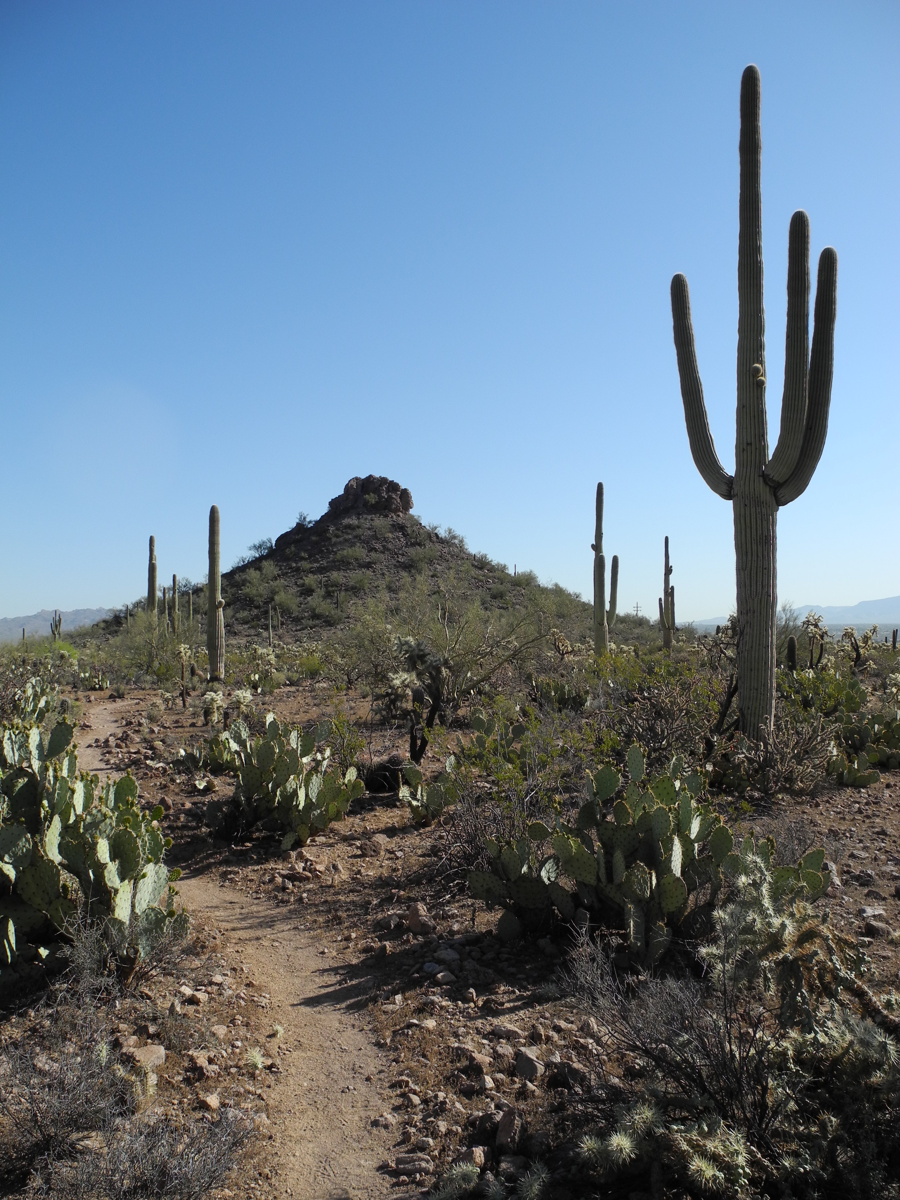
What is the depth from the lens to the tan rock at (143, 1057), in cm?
366.0
